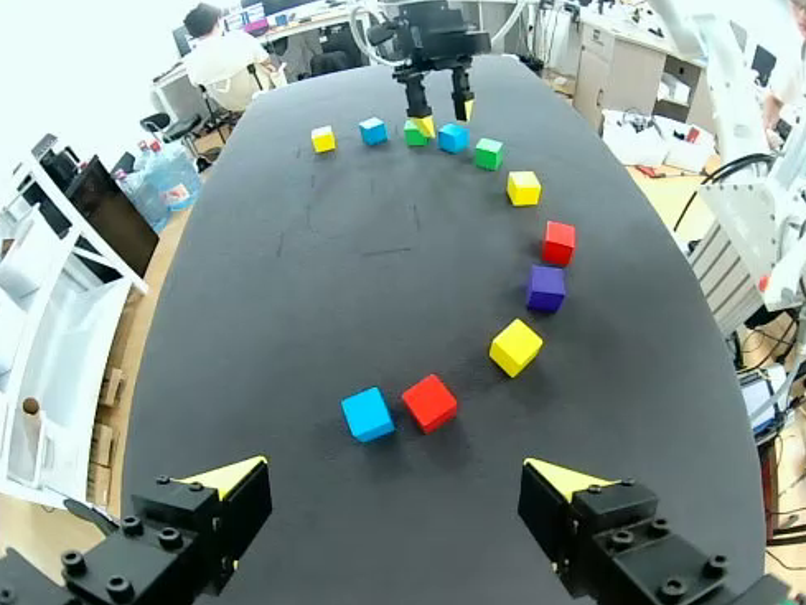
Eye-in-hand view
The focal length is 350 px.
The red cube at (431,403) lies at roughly 10 inches from the camera.
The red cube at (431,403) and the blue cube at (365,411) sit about 2 inches from each other.
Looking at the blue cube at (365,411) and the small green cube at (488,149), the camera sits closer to the blue cube.
